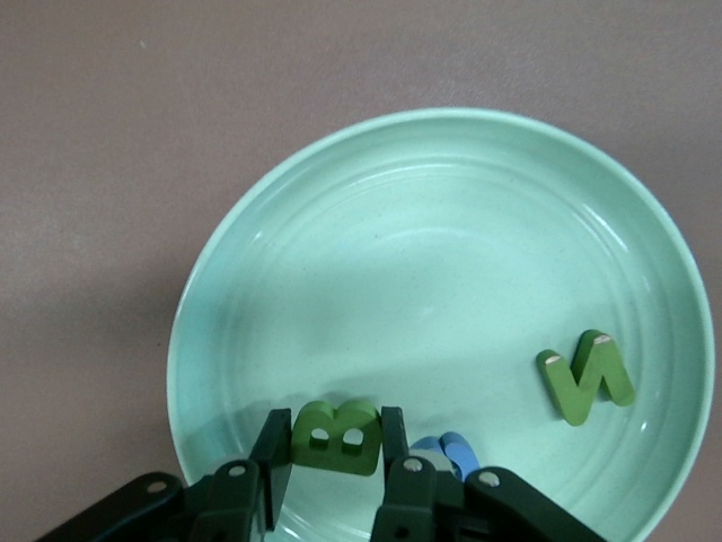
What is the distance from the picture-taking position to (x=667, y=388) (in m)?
0.168

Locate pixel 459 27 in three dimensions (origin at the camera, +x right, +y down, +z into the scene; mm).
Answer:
(36, -93, 164)

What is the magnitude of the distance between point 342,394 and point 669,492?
0.428 ft

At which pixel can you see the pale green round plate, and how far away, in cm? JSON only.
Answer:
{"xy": [451, 237], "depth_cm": 16.9}

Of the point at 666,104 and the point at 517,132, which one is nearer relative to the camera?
the point at 517,132

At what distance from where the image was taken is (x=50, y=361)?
0.174 meters

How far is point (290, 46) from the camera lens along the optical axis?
162 mm

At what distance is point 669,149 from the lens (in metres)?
0.174

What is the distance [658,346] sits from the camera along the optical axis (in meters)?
0.168

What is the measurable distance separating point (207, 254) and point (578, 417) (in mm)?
155

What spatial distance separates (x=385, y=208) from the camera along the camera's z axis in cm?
16.6

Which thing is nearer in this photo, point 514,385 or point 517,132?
point 517,132

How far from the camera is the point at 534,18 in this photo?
165 millimetres

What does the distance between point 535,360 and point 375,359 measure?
0.215ft

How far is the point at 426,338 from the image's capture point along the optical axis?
0.175 metres

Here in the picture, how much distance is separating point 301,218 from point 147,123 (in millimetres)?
69

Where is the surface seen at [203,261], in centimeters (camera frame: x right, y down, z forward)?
(-5.4, -0.4, 14.8)
